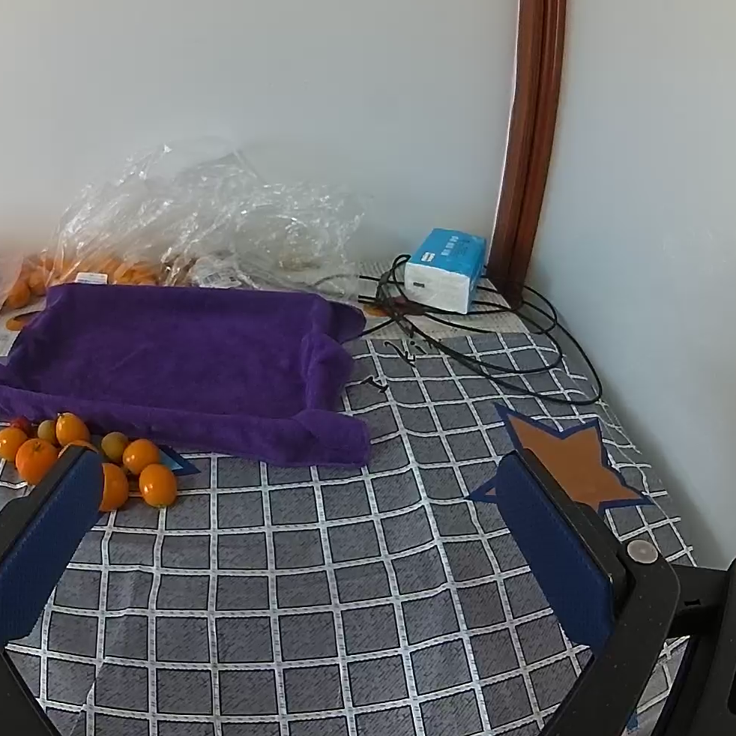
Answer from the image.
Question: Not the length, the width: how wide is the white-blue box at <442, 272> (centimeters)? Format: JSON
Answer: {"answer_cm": 9.3}

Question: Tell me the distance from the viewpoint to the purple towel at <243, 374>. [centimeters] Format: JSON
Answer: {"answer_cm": 47.2}

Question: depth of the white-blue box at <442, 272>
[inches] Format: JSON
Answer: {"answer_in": 22.2}

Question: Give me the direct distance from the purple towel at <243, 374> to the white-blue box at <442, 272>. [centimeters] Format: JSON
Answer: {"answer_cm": 28.0}

